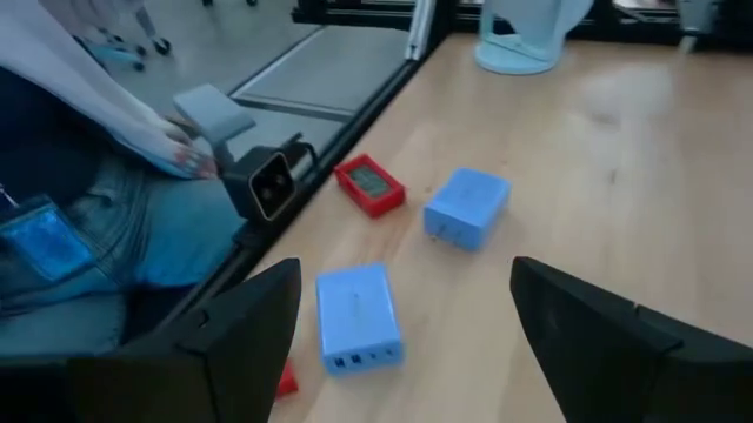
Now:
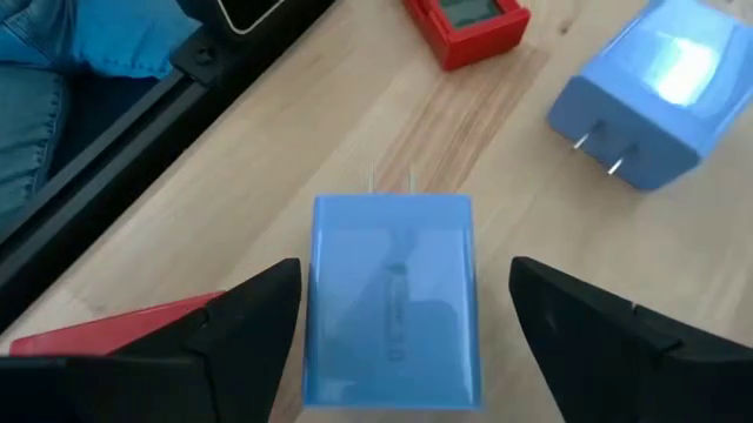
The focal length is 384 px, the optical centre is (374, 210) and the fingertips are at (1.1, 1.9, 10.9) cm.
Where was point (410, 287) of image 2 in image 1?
[362, 300]
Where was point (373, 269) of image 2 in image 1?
[345, 297]
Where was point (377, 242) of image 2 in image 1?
[345, 287]
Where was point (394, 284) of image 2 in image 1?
[355, 301]
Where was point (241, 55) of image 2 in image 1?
[269, 230]
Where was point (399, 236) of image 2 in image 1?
[354, 284]
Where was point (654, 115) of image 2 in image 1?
[460, 217]
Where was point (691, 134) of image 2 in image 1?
[475, 221]
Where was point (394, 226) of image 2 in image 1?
[351, 281]
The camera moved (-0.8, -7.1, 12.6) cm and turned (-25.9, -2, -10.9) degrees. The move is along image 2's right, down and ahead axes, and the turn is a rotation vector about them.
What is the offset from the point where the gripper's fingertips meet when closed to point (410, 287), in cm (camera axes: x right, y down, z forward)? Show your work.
In image 1: (362, 300)
Lens distortion: small
With the camera's turn undone = (362, 300) rotated by (25.9, 2, 10.9) degrees = (376, 122)
Parallax in y = 122 − 287 = -165 px
Pixels from centre = 122 − 210 = -88 px
Depth = (focal length × move down − pixels from centre × move ahead) ÷ parallax = (384 × (-7.1) − (-88) × 12.6) ÷ (-165) = (-2726.4 − (-1108.8)) ÷ (-165) = -1617.6 ÷ (-165) = 9.8 cm
Right of the camera = (x − centre x) × depth ÷ focal length = (410 − 374) × 9.8 ÷ 384 = 0.9 cm
Down from the camera = (y − centre y) × depth ÷ focal length = (287 − 210) × 9.8 ÷ 384 = 2.0 cm
Offset = (right, down, depth) − fingertips = (0.9, 2.0, 9.8) − (1.1, 1.9, 10.9) = (-0.2, 0.1, -1.1) cm
Would closing now pinch that exact spot? yes
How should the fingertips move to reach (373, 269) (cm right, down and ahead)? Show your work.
In image 1: (345, 297)
Lens distortion: small
With the camera's turn undone = (345, 297) rotated by (25.9, 2, 10.9) degrees = (359, 116)
Parallax in y = 116 − 269 = -153 px
Pixels from centre = 116 − 210 = -94 px
Depth = (focal length × move down − pixels from centre × move ahead) ÷ parallax = (384 × (-7.1) − (-94) × 12.6) ÷ (-153) = (-2726.4 − (-1184.4)) ÷ (-153) = -1542 ÷ (-153) = 10.1 cm
Right of the camera = (x − centre x) × depth ÷ focal length = (373 − 374) × 10.1 ÷ 384 = 0.0 cm
Down from the camera = (y − centre y) × depth ÷ focal length = (269 − 210) × 10.1 ÷ 384 = 1.6 cm
Offset = (right, down, depth) − fingertips = (0.0, 1.6, 10.1) − (1.1, 1.9, 10.9) = (-1.1, -0.3, -0.8) cm
Would closing now pinch that exact spot? yes
